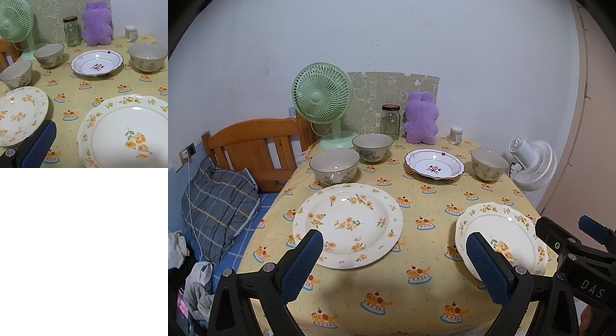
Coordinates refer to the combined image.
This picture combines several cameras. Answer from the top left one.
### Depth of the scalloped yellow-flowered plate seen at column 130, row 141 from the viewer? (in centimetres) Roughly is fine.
26 cm

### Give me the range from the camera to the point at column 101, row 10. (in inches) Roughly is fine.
24 in

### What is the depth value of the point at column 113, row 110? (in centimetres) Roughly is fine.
32 cm

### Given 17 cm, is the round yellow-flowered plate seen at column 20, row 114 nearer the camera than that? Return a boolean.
false

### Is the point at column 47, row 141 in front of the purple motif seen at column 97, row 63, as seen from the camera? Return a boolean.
true

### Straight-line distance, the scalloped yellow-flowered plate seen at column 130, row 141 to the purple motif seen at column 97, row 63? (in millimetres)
325 mm

